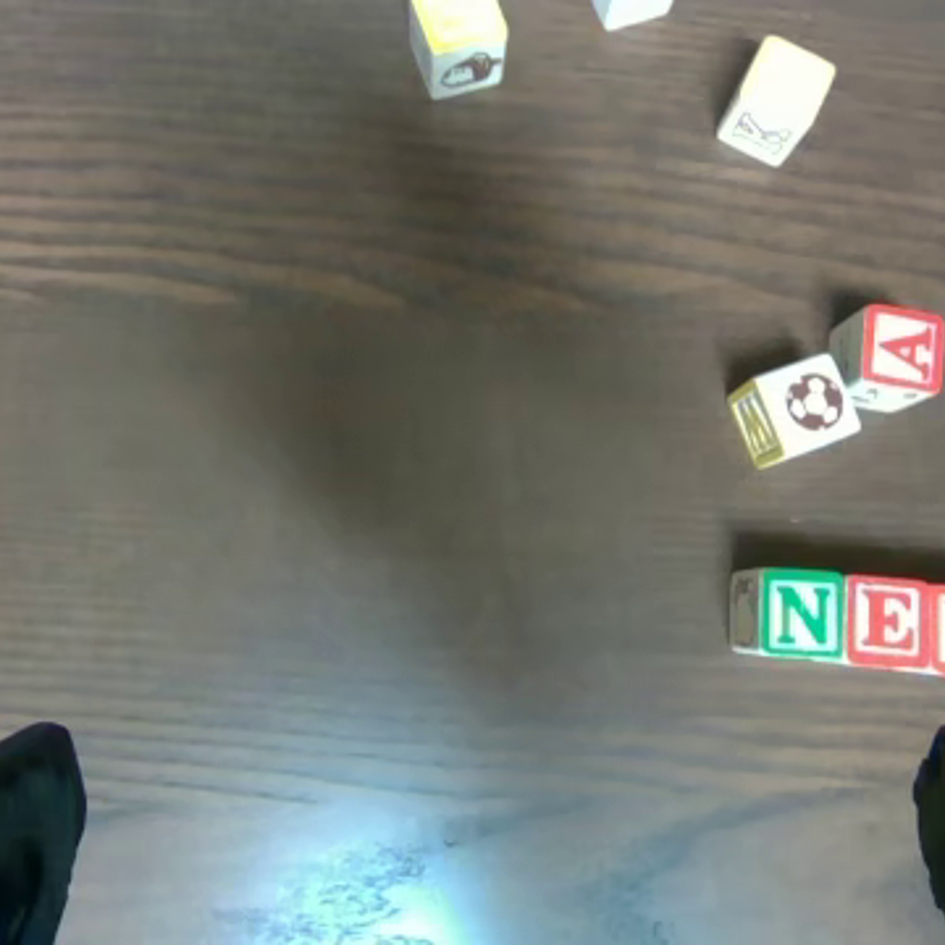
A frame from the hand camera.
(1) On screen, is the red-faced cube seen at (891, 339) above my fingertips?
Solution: Yes.
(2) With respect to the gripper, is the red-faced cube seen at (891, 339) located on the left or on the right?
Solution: I'd say right.
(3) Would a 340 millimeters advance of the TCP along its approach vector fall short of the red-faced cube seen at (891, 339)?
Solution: no
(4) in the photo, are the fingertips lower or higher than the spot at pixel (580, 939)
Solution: In the photo, the fingertips appear higher than the spot at pixel (580, 939).
